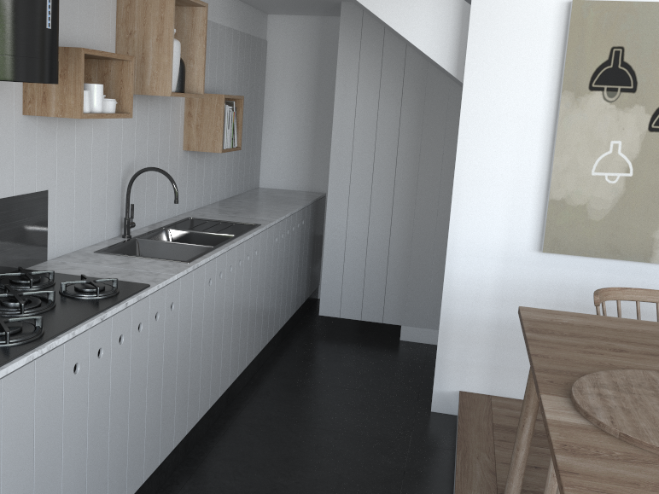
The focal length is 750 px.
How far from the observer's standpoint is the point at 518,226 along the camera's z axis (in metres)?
3.90

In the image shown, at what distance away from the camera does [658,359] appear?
2.39 meters

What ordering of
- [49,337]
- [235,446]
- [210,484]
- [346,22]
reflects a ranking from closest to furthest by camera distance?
[49,337] < [210,484] < [235,446] < [346,22]

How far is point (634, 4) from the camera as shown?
3.57 meters

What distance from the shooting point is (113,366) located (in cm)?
252

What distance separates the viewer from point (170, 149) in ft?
14.0

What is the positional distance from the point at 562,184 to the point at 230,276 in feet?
5.55

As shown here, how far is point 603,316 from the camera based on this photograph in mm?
2853

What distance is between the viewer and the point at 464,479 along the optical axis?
10.2ft

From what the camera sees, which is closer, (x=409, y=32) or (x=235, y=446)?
(x=235, y=446)

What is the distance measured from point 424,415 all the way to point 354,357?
0.92 m

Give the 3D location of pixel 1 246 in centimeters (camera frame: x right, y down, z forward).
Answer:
(-123, 0, 275)

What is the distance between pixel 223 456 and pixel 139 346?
0.94 m

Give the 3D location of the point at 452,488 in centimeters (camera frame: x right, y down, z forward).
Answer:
(53, 104, 333)

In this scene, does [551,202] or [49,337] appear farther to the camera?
[551,202]

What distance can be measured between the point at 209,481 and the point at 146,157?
1722mm

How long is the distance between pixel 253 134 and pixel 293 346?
6.01 ft

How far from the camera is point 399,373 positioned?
4.69m

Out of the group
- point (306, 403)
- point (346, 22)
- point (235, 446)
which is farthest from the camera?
point (346, 22)

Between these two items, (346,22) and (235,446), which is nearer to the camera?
(235,446)

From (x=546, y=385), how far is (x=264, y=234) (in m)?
2.47

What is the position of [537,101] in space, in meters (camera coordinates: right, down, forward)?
(1.02, -0.72, 3.78)

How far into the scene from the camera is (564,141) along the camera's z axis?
12.2 ft
